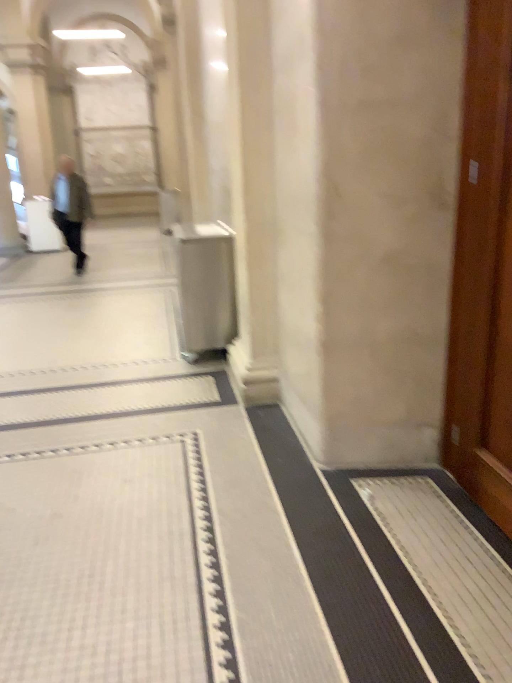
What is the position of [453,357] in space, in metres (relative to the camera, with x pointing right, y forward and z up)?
(0.92, 2.68, -0.08)

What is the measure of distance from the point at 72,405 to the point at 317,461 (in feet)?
6.02

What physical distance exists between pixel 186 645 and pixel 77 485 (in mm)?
1232

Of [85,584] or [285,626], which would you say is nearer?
[285,626]

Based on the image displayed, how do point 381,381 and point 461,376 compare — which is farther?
point 381,381

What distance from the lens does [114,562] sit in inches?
89.9

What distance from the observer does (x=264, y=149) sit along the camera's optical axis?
340 cm

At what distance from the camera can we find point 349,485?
9.09 ft

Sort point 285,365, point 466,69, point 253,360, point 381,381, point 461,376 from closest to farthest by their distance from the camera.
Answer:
1. point 466,69
2. point 461,376
3. point 381,381
4. point 285,365
5. point 253,360

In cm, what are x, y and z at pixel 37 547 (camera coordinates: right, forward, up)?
(-93, 240, -88)

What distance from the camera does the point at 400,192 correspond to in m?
2.53

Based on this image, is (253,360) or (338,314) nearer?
(338,314)

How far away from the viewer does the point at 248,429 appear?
342 cm

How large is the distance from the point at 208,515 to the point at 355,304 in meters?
1.19

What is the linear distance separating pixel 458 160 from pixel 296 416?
64.8 inches

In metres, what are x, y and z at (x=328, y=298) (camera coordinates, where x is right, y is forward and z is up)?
(0.33, 2.68, 0.19)

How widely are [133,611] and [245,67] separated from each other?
3095 mm

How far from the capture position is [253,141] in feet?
11.6

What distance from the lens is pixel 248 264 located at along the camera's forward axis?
3.84m

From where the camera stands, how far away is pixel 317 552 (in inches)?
90.4

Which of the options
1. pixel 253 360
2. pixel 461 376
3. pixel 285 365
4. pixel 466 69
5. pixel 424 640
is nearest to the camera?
pixel 424 640

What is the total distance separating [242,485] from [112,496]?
0.64 m

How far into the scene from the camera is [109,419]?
3652 mm
